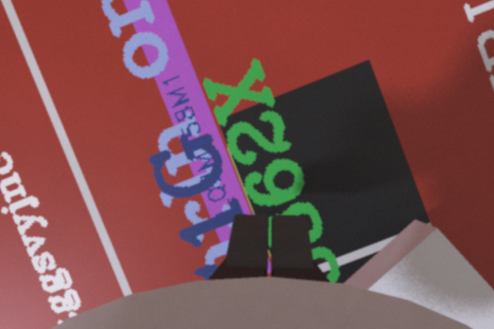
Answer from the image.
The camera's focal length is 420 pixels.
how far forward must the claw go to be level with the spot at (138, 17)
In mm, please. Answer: 38 millimeters
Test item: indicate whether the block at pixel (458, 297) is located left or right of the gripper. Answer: right
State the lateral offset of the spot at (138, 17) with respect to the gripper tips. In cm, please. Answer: 3.9 centimeters left
